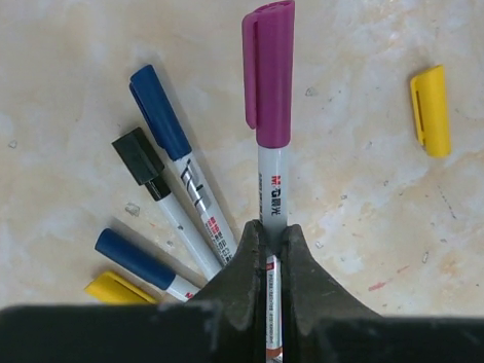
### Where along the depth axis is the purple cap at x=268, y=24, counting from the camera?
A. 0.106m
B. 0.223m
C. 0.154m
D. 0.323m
A

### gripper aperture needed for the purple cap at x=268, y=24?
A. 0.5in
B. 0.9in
A

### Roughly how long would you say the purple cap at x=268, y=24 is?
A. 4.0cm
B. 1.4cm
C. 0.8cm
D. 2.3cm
A

